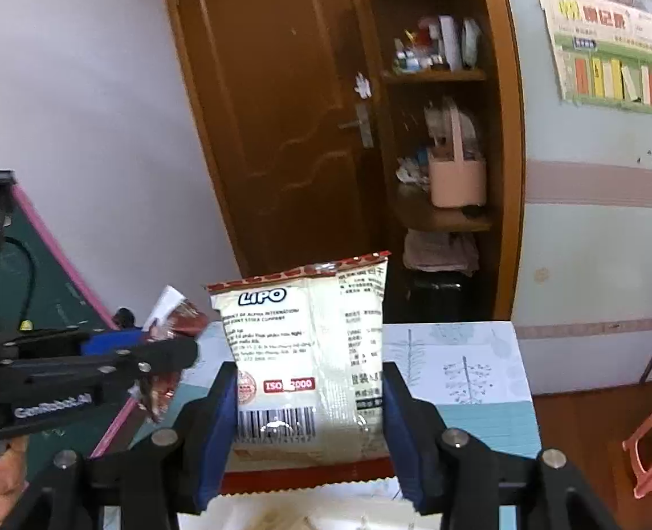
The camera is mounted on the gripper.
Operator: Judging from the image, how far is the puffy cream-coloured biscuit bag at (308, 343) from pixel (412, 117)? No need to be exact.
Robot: About 5 ft
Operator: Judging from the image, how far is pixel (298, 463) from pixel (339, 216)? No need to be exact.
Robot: About 5 ft
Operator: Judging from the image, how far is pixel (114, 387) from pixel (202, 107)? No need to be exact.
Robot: About 6 ft
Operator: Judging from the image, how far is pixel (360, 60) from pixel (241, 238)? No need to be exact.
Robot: About 4 ft
